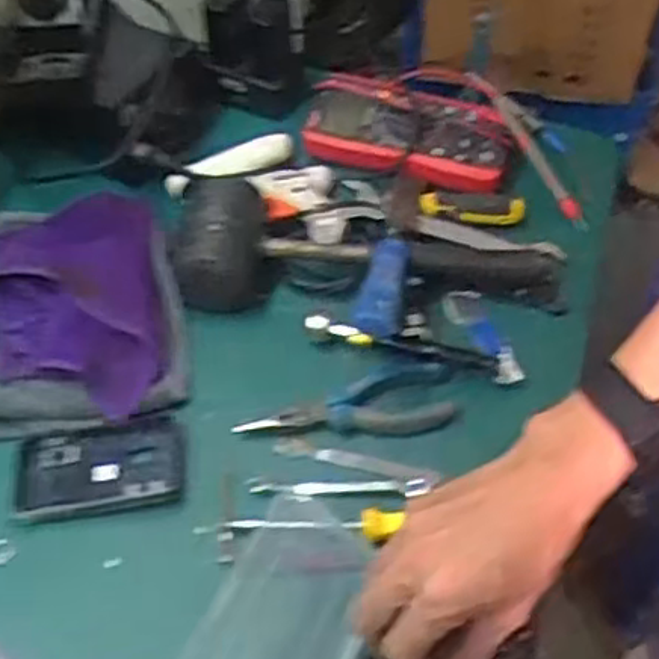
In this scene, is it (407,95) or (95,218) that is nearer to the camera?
(95,218)

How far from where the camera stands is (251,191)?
77.2 centimetres

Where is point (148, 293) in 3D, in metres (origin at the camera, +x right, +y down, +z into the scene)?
(-0.139, -0.028, 0.721)

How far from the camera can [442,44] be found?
1.334 meters

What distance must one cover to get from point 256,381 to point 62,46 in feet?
1.034

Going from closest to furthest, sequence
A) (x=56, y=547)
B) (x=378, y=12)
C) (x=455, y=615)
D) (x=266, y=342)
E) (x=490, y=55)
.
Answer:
(x=455, y=615), (x=56, y=547), (x=266, y=342), (x=490, y=55), (x=378, y=12)

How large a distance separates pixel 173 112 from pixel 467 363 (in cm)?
32.5

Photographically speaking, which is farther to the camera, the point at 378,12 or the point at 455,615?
the point at 378,12

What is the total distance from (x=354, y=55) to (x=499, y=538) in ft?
3.933

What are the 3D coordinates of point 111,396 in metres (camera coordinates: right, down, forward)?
(-0.158, 0.048, 0.690)

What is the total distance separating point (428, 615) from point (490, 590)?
0.117 ft

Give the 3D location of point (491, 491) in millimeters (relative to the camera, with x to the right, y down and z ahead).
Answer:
(90, 89, 508)

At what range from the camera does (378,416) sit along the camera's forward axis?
68.0 centimetres

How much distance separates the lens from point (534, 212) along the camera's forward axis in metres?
0.786

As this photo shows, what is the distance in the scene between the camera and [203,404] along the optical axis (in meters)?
0.698

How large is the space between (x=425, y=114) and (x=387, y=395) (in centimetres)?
27.1

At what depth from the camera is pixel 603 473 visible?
486 mm

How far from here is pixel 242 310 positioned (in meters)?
0.743

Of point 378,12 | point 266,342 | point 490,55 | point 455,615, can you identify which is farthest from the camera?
point 378,12

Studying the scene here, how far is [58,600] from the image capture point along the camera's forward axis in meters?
0.628

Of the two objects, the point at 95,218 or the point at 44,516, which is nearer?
the point at 44,516

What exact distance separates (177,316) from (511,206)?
0.299 metres

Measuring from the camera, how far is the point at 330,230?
0.746 meters
